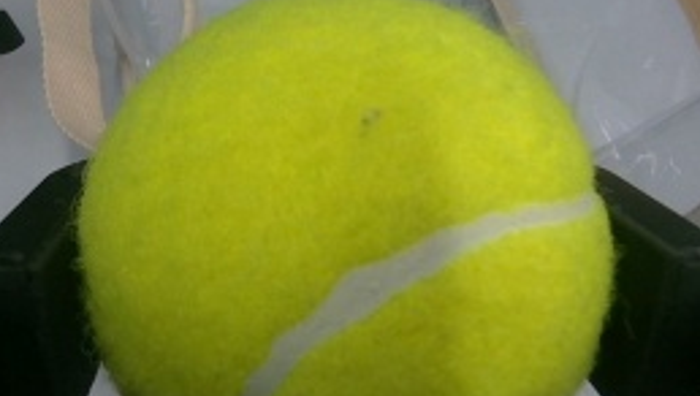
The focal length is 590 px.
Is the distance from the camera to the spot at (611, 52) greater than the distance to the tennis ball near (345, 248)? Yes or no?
yes
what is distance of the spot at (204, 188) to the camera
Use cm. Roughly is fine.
around 5 cm
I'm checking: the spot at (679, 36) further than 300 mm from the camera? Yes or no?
yes
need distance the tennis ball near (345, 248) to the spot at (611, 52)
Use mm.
around 379 mm
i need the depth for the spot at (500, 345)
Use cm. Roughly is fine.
around 5 cm
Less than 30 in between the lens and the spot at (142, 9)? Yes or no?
yes
